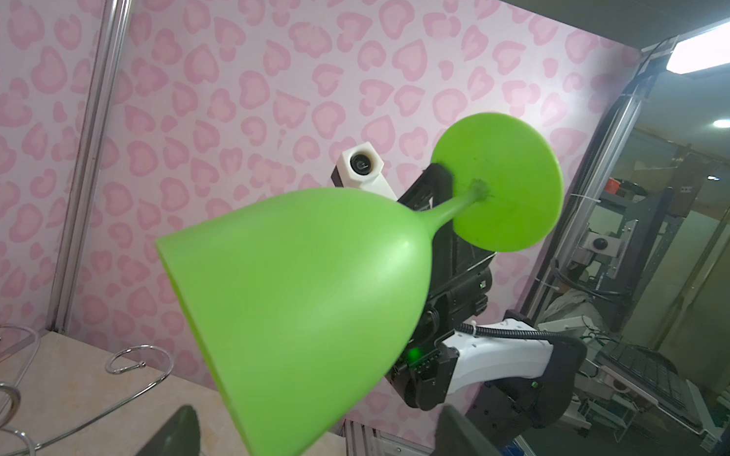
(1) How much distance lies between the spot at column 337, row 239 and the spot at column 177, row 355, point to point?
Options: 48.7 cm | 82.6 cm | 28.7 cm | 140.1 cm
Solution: 82.6 cm
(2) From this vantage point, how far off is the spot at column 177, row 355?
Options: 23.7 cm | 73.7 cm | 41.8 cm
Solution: 73.7 cm
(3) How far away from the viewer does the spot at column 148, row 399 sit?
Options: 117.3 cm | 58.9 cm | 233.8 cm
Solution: 58.9 cm
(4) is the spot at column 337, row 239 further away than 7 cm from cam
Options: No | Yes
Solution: Yes
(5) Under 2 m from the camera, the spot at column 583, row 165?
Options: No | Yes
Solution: Yes
